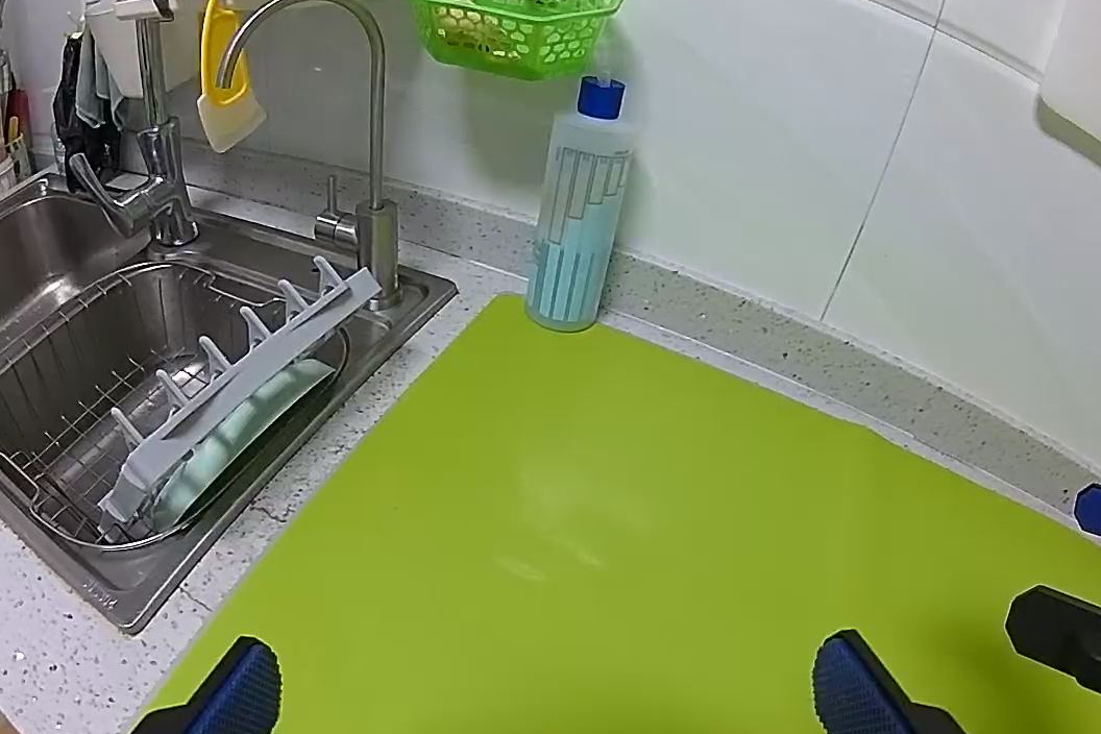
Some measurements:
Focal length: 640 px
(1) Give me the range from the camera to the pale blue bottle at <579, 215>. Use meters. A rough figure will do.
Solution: approximately 0.45m
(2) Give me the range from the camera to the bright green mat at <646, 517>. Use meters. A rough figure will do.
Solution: approximately 0.41m
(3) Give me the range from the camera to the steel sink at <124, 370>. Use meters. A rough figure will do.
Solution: approximately 0.56m
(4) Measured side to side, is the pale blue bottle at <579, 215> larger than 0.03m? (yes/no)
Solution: yes
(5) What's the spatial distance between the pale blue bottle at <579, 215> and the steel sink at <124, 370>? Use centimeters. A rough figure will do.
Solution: approximately 48cm
